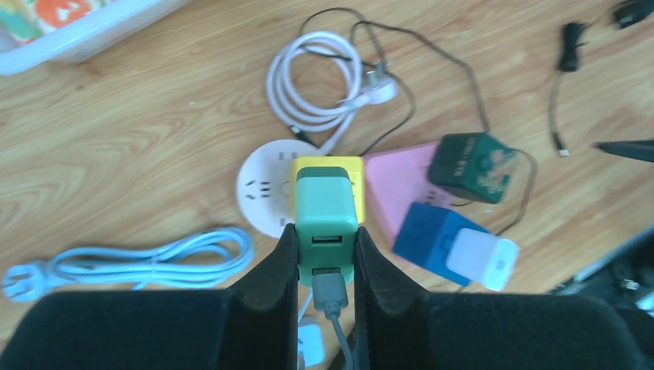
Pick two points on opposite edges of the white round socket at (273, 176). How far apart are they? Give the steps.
True size ≈ 9.5 cm
Endpoints: (252, 226), (290, 138)
Size in the image = sqrt((290 - 252)^2 + (226 - 138)^2) = 96 px
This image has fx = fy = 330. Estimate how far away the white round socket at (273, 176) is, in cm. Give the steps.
Depth = focal length * true size / size in the image = 330 * 9.5 / 96 = 32.7 cm
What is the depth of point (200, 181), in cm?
34.4
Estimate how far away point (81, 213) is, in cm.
32.2
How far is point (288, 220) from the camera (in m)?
0.336
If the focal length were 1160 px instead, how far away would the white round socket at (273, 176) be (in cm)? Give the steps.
Depth = focal length * true size / size in the image = 1160 * 9.5 / 96 = 114.8 cm
